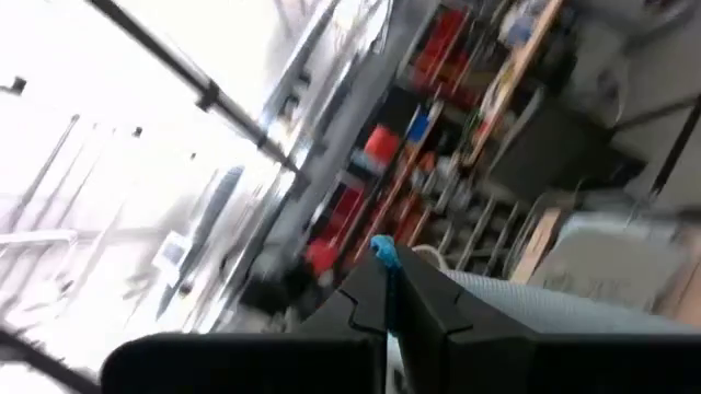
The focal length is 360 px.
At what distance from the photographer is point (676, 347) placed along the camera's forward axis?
0.112ft

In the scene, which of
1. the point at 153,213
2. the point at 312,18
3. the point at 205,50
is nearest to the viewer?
the point at 205,50

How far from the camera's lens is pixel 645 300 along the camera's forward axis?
446 mm

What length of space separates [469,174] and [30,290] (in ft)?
9.817

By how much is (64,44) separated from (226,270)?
304.3 centimetres

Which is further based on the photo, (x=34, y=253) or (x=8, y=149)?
(x=34, y=253)

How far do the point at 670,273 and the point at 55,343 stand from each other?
11.770 feet

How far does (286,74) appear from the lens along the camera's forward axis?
3833 mm

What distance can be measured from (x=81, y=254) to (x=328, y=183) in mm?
2509

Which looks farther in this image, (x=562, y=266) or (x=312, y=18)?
(x=312, y=18)

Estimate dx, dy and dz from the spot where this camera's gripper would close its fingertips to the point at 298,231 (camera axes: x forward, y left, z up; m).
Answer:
(4.223, 0.650, -0.356)

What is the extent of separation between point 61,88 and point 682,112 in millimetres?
3332

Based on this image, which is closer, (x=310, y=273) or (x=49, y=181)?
(x=310, y=273)

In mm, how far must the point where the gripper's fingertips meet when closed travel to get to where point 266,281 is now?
462

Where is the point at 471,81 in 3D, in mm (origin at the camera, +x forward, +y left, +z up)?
(3201, -1096, 1084)

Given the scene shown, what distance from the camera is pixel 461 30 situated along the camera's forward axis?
12.606ft

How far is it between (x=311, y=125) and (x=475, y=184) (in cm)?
244.4

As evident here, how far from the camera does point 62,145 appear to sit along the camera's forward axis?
208.9 centimetres

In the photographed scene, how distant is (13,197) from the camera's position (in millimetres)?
1951

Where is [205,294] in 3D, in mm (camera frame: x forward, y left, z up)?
(4223, 1743, -1129)

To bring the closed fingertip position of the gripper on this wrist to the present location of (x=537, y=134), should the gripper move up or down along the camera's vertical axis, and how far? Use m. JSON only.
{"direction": "up", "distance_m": 0.395}

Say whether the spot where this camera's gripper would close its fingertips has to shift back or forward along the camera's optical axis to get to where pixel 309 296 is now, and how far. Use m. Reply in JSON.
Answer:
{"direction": "forward", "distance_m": 0.391}

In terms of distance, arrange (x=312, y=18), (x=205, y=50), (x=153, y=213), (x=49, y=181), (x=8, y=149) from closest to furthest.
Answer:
(x=8, y=149) → (x=49, y=181) → (x=205, y=50) → (x=153, y=213) → (x=312, y=18)

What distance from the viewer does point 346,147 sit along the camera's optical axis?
4296mm

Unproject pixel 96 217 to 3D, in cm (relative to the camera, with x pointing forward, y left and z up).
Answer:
(257.2, 186.3, -12.0)

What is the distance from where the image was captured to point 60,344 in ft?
8.929

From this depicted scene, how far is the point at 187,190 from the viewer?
3566 millimetres
